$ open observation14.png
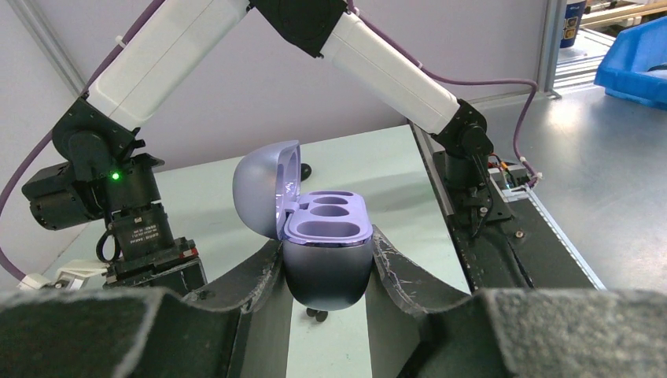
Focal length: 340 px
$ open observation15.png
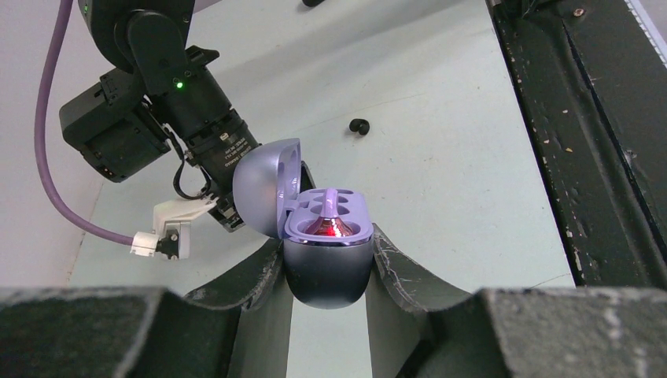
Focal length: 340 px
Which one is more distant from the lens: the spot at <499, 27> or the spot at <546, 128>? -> The spot at <499, 27>
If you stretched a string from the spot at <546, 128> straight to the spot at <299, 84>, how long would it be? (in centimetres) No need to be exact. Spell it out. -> Thirty-four centimetres
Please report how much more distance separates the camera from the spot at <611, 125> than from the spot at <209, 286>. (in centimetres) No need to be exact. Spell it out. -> Twenty-four centimetres
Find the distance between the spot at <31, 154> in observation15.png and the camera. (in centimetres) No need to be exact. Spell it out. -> Fifty-six centimetres
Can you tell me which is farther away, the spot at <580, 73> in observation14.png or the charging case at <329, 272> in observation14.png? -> The spot at <580, 73> in observation14.png
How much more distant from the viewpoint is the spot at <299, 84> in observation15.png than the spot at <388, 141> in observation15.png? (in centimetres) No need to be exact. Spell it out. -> Eleven centimetres
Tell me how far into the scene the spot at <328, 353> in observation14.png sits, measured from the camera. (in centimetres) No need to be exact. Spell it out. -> Thirty-seven centimetres
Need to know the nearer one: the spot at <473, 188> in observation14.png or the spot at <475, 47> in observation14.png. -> The spot at <473, 188> in observation14.png
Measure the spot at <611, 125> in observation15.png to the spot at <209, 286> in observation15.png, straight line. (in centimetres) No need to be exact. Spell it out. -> Thirty-eight centimetres
